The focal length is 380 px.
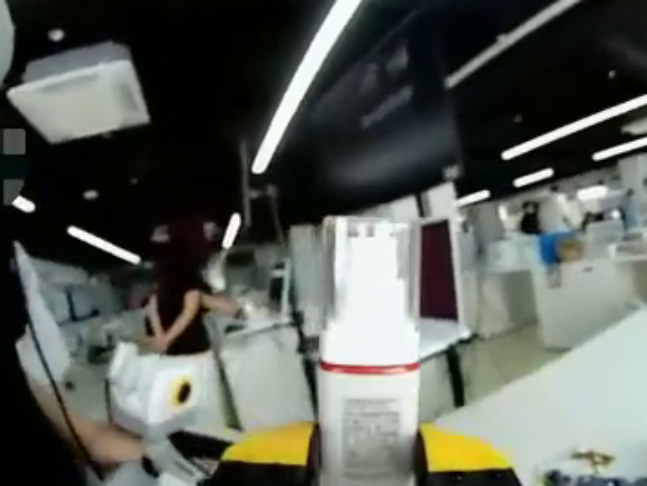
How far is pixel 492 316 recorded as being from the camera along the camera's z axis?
11.560 feet

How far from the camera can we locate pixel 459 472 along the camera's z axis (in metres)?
0.076

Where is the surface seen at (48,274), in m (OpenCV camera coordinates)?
(-3.421, 0.357, 3.833)

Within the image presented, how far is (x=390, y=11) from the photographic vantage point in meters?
2.488

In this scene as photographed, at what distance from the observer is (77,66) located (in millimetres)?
1923

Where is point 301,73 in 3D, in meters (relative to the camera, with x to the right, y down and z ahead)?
(-0.187, -1.254, 2.658)

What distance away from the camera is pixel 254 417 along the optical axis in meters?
1.808

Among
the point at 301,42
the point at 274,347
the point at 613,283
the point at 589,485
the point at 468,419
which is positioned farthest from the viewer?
the point at 301,42

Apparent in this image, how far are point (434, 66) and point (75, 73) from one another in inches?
92.40

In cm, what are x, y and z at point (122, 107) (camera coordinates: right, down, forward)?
(-153.5, -100.3, 247.9)

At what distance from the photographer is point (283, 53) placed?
2751 mm

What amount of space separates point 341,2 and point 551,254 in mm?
2490

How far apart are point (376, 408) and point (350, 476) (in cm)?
2.3

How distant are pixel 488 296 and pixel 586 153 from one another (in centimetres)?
271.4

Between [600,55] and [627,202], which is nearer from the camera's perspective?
[600,55]

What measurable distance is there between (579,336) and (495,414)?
2.449 meters

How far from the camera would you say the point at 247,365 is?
1852mm

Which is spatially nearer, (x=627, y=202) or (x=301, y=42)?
(x=301, y=42)

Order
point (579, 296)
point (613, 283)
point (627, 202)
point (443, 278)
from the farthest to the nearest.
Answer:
point (627, 202) → point (579, 296) → point (613, 283) → point (443, 278)

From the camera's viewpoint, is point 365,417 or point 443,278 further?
point 443,278

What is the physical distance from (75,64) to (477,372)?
372.7cm

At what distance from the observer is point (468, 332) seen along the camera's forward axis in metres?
0.720

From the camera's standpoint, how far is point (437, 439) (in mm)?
94
